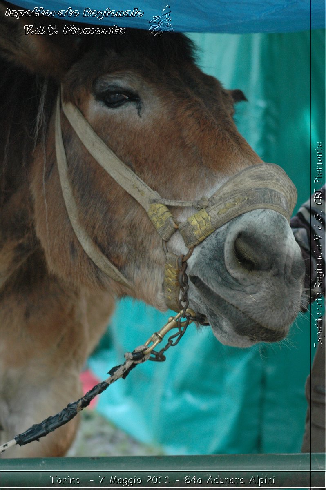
Input: From the image, estimate how long the brass buckle near x=167, y=328 really is. Measure in metres.
Output: 0.091 m
Input: How far does the metal chain near x=183, y=307 sit from the brass buckle near x=167, y=328? Measure in metres.
Output: 0.052 m
Input: From where this photo was taken, how far away is the black tape on rope near x=59, y=416? Measure in metres.
Output: 0.983 m
